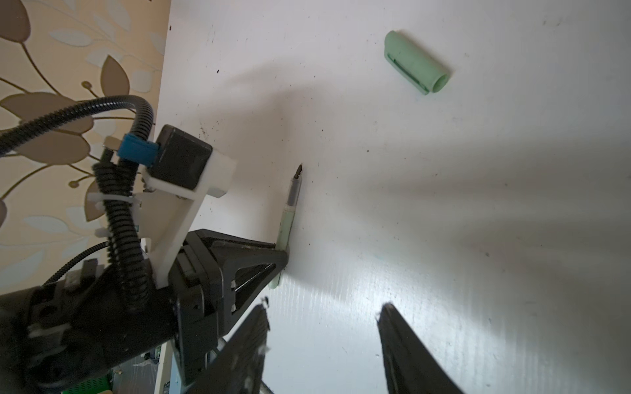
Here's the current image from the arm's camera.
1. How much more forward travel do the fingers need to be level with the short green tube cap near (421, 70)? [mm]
104 millimeters
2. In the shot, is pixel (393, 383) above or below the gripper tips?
Below
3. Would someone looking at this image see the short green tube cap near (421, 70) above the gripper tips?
Yes
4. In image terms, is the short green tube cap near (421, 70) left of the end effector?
No
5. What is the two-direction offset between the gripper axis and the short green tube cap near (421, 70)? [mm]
68 millimeters right, 89 millimeters up
